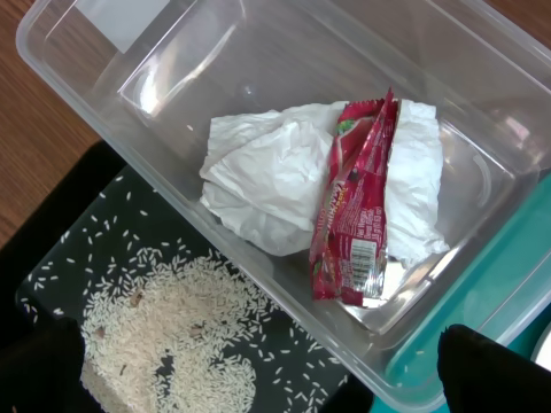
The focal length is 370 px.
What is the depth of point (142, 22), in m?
0.288
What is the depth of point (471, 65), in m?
0.229
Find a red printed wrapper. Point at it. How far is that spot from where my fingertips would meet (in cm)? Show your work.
Where the fingertips would meet: pixel (259, 339), depth ≈ 9.5 cm
Red printed wrapper: pixel (354, 205), depth ≈ 23.6 cm
Ahead = object depth − fingertip depth = 23.6 − 9.5 = 14.1 cm
Right of the fingertips ≈ 5.8 cm
Down from the fingertips ≈ -3.5 cm
Total distance = √(ahead² + right² + down²) = √(14.1² + 5.8² + (-3.5)²) = 15.6 cm
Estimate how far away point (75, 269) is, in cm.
31.2
